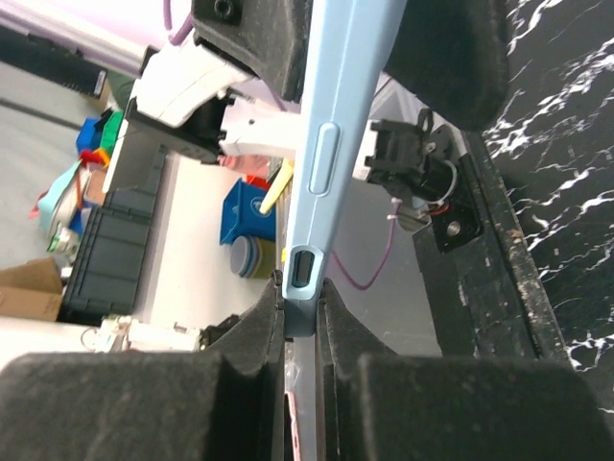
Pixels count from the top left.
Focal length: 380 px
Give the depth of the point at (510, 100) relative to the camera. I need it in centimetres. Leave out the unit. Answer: 49.1
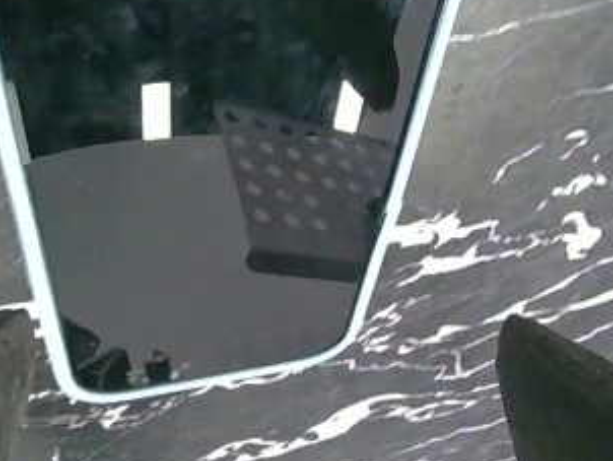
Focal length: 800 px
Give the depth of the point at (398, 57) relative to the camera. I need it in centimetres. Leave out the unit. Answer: 13.7
